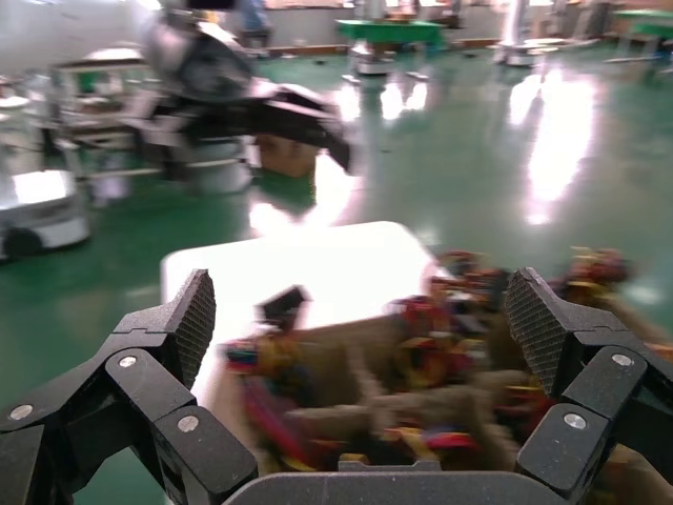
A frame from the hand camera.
From the camera, how far is pixel (344,395) in feet? Tell me briefly. Roughly 1.4 ft from the viewpoint.
How far away from the viewer does pixel (52,194) sit in feet? Tell me briefly. Its depth is about 7.0 ft.
What's the depth to pixel (273,202) in feet? Tell me briefly. Maybe 9.1 ft.
Depth-wise, which is further back, pixel (473,125) or pixel (18,332)? Tell me briefly. That would be pixel (473,125).
Now find how far pixel (473,125) is from pixel (52,194). In feet, please. Tell me briefly. About 10.6 ft, straight-line.
Range to pixel (408,162) in feet? Tell me briefly. 10.9 ft, roughly.
Find the depth of pixel (525,419). In feet, please. Tell me briefly. Roughly 1.3 ft from the viewpoint.
